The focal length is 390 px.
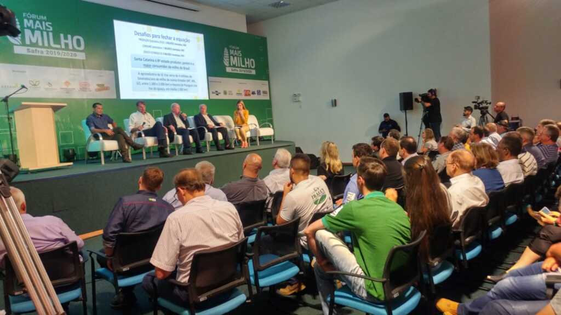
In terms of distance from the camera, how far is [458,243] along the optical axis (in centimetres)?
261

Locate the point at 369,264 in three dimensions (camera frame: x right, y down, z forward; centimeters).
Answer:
(43, 52, 190)

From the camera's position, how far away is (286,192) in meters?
2.93

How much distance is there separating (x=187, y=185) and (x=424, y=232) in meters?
1.26

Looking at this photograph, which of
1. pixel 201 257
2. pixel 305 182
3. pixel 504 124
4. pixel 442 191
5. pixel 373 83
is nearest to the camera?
pixel 201 257

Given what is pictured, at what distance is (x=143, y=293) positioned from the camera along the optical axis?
9.75 ft

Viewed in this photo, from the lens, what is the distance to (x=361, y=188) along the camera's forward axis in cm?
209

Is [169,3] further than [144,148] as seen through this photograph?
Yes

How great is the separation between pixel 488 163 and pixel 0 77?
24.4 ft

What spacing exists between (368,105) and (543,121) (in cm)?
501

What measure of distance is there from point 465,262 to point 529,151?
2.68 meters

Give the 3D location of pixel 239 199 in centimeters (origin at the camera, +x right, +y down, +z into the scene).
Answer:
(-33, 35, 322)

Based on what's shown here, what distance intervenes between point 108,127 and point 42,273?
6040 mm

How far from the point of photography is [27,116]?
5.42 metres

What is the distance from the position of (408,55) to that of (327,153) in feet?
20.7

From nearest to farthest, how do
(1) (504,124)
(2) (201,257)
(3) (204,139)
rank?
(2) (201,257) < (1) (504,124) < (3) (204,139)

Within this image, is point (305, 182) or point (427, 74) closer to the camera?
point (305, 182)

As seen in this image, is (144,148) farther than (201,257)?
Yes

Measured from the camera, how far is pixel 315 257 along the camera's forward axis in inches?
90.2

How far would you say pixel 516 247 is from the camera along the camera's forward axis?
3586 millimetres

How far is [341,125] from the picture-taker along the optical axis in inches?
428

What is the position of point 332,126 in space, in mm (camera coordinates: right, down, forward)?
(1468, -884, 11047)

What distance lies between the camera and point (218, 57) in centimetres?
1040
